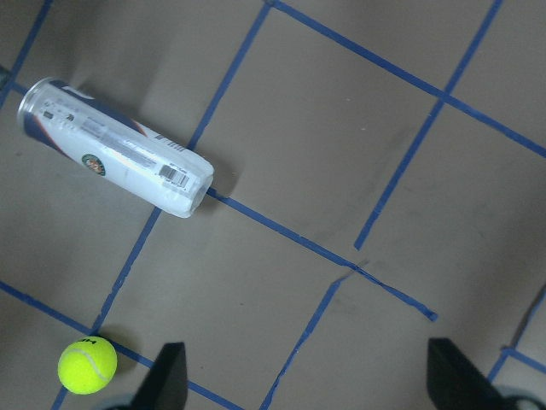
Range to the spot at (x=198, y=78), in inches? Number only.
19.2
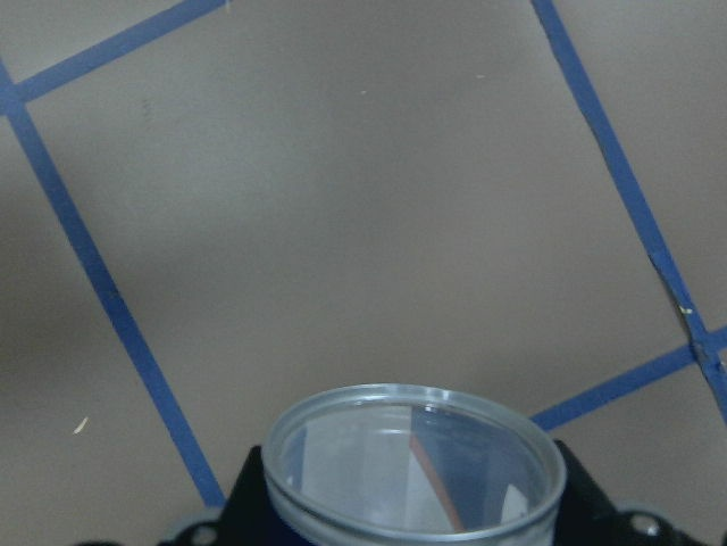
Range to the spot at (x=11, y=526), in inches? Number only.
9.6
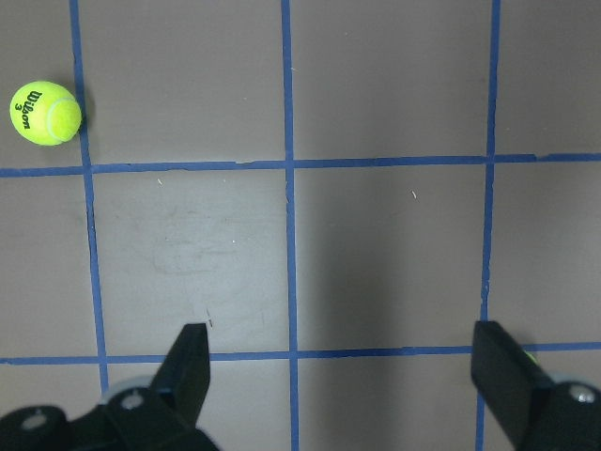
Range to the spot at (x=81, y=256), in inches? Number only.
20.9
